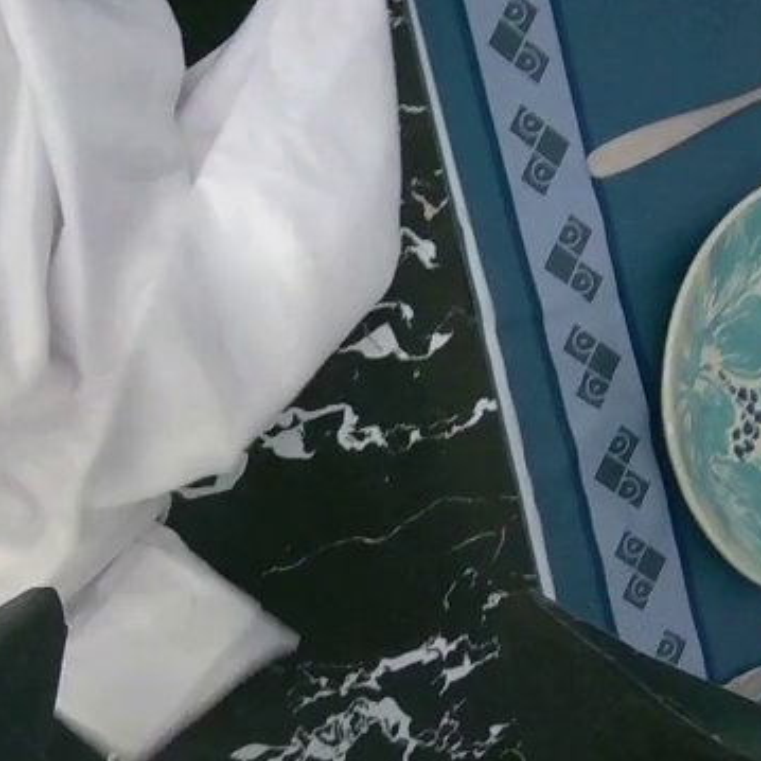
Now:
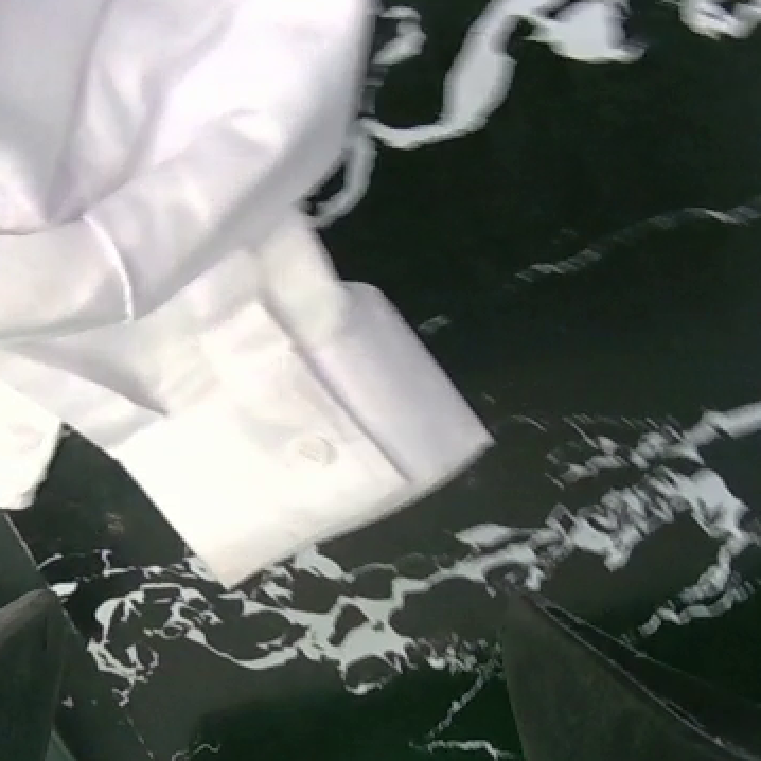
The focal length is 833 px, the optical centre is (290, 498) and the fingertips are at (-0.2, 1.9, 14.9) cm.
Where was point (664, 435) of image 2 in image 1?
[358, 674]
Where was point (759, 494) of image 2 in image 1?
[417, 711]
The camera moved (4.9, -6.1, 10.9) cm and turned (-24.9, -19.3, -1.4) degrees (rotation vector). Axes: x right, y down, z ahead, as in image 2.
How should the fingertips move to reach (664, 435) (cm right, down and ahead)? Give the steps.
Match in image 1: (358, 674)
Lens distortion: small
Without the rotation = (358, 674) rotated by (24.9, 19.3, 1.4) degrees = (666, 307)
Parallax in y = 307 − 435 = -128 px
Pixels from centre = 307 − 498 = -191 px
Depth = (focal length × move down − pixels from centre × move ahead) / parallax = (833 × (-6.1) − (-191) × 10.9) / (-128) = (-5081.3 − (-2081.9)) / (-128) = -2999.4 / (-128) = 23.4 cm
Right of the camera = (x − centre x) × depth / focal length = (664 − 290) × 23.4 / 833 = 10.5 cm
Down from the camera = (y − centre y) × depth / focal length = (435 − 498) × 23.4 / 833 = -1.8 cm
Offset = (right, down, depth) − fingertips = (10.5, -1.8, 23.4) − (-0.2, 1.9, 14.9) = (10.7, -3.7, 8.5) cm
Would the fingertips close on that exact spot? no
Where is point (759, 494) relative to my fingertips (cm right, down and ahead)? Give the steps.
Match in image 1: (417, 711)
Lens distortion: small
Without the rotation = (417, 711) rotated by (24.9, 19.3, 1.4) degrees = (730, 349)
Parallax in y = 349 − 494 = -145 px
Pixels from centre = 349 − 498 = -149 px
Depth = (focal length × move down − pixels from centre × move ahead) / parallax = (833 × (-6.1) − (-149) × 10.9) / (-145) = (-5081.3 − (-1624.1)) / (-145) = -3457.2 / (-145) = 23.8 cm
Right of the camera = (x − centre x) × depth / focal length = (759 − 290) × 23.8 / 833 = 13.4 cm
Down from the camera = (y − centre y) × depth / focal length = (494 − 498) × 23.8 / 833 = -0.1 cm
Offset = (right, down, depth) − fingertips = (13.4, -0.1, 23.8) − (-0.2, 1.9, 14.9) = (13.6, -2.0, 8.9) cm
Would the fingertips close on that exact spot? no
